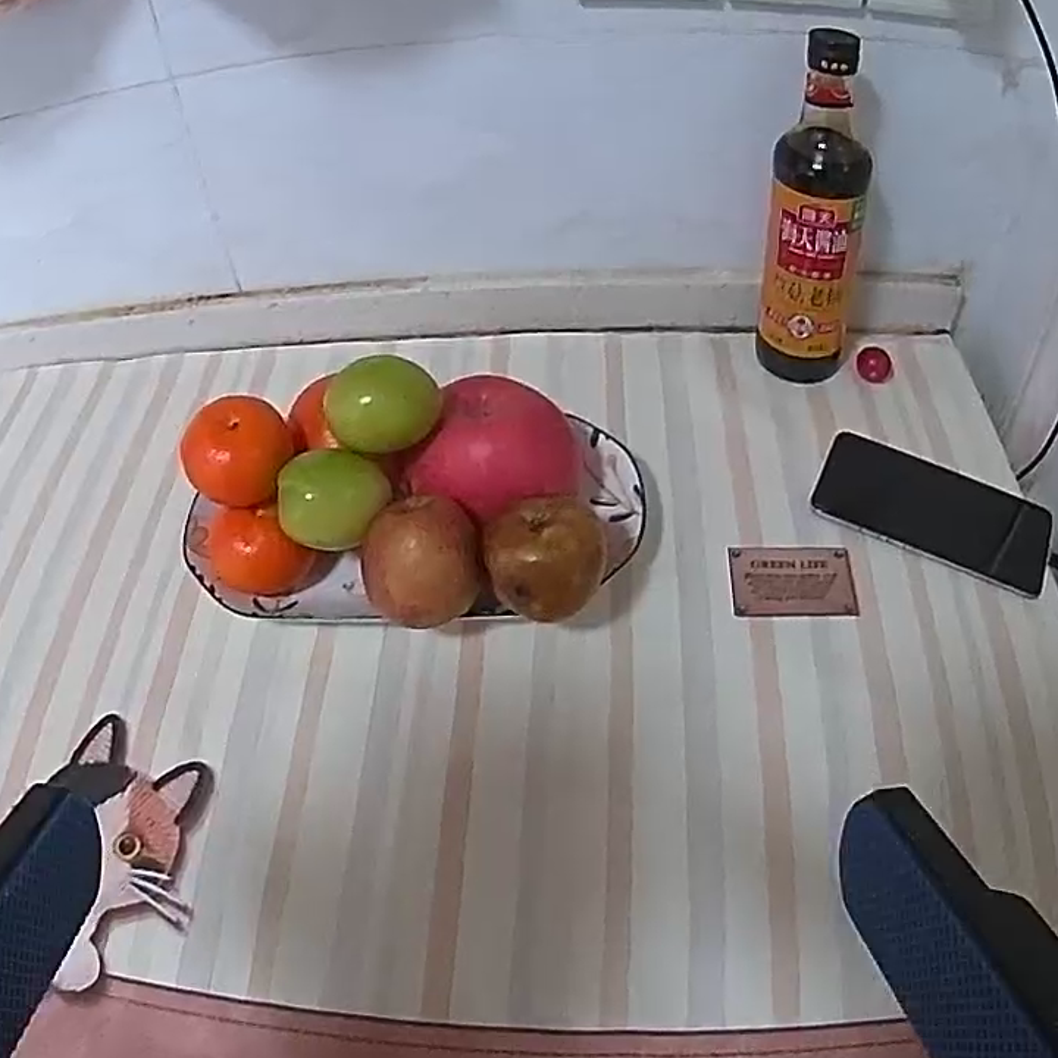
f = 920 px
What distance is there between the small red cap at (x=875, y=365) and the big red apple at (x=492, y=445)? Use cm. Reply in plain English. The direct distance between the small red cap at (x=875, y=365) and the big red apple at (x=492, y=445) works out to 30.6 cm.
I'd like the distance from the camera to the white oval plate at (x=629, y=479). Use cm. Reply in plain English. The camera sees the white oval plate at (x=629, y=479) at a depth of 53.8 cm.
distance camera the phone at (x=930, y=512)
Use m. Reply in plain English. Looking through the camera, the phone at (x=930, y=512) is about 0.518 m away.
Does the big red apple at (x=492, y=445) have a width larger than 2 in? Yes.
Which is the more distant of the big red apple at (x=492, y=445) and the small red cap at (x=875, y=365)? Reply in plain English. Looking at the big red apple at (x=492, y=445) and the small red cap at (x=875, y=365), the one further back is the small red cap.
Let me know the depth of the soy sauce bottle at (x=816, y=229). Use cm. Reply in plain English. The depth of the soy sauce bottle at (x=816, y=229) is 51.6 cm.
